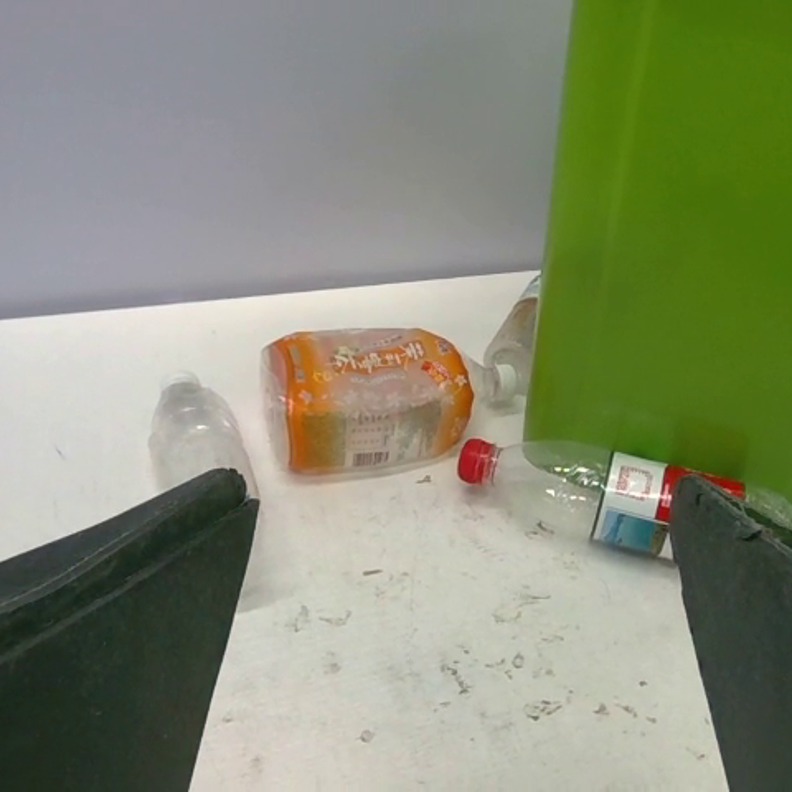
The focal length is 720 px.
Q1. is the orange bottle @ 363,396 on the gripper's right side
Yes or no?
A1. no

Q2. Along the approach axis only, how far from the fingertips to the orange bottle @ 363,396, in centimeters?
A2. 24.7

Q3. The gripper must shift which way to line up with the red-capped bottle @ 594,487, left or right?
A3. right

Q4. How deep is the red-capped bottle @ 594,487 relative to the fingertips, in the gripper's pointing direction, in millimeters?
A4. 180

